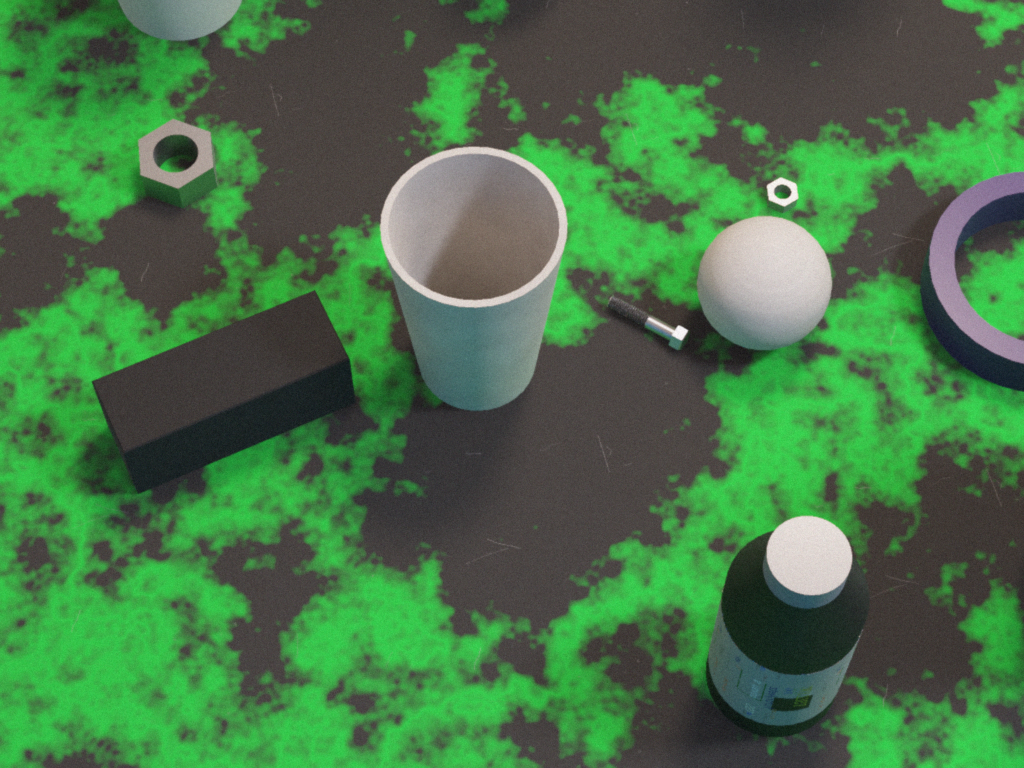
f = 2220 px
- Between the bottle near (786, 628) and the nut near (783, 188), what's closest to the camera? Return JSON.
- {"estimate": "bottle"}
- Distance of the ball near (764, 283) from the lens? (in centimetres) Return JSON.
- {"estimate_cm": 91.2}
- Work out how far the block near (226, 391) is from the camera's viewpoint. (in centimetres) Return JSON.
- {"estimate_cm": 90.2}
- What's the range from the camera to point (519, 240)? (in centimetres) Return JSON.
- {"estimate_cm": 91.0}
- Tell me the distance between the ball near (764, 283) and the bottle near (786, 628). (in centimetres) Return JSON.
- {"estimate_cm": 17.4}
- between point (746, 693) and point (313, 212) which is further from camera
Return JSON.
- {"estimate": "point (313, 212)"}
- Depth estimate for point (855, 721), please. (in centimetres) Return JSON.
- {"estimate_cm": 88.2}
